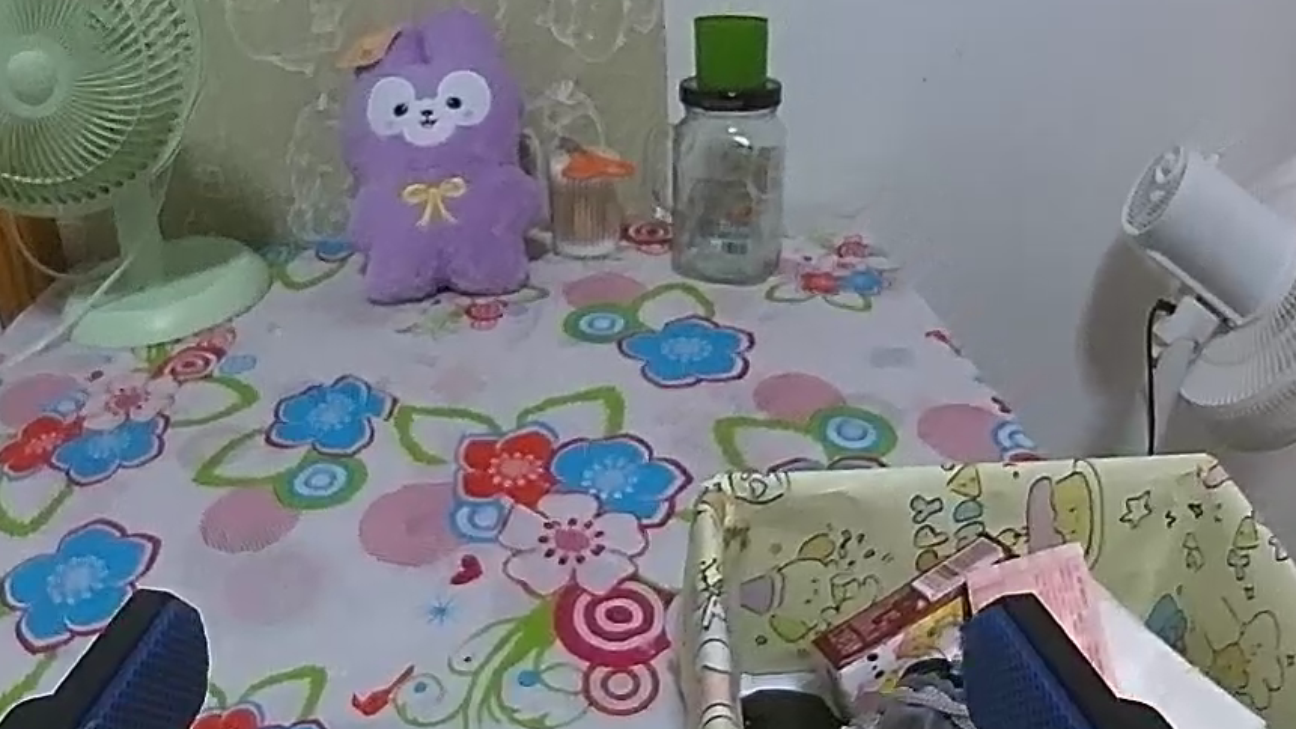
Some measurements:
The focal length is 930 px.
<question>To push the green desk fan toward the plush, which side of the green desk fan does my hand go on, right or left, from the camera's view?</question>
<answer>left</answer>
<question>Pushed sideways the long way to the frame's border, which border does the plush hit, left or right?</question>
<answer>right</answer>
